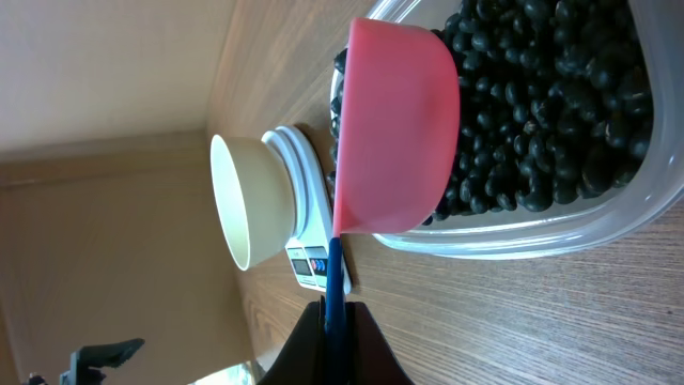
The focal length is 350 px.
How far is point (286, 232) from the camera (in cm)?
40.0
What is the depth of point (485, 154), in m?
0.16
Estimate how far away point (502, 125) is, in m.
0.15
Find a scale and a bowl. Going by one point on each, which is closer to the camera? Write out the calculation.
Scale: pixel (285, 140), depth ≈ 40.8 cm
Bowl: pixel (250, 176), depth ≈ 35.9 cm
Comparison: 35.9 < 40.8
Answer: bowl
